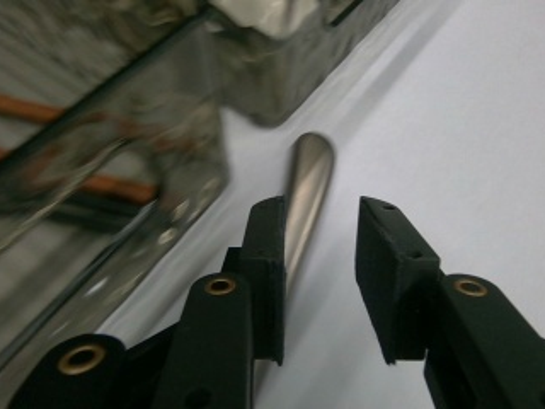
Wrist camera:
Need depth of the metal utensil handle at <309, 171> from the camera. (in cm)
15.7 cm or so.
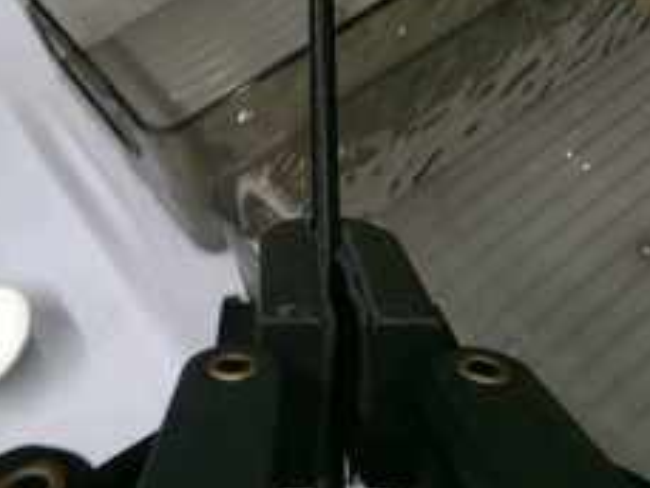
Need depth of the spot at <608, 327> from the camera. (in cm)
22.3 cm or so.
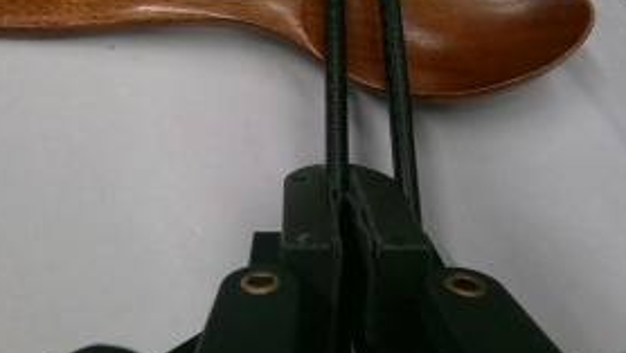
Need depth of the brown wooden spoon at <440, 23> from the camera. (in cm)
11.4 cm or so.
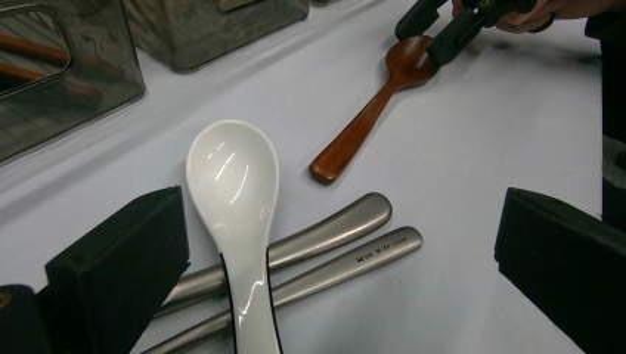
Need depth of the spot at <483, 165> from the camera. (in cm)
20.2 cm or so.
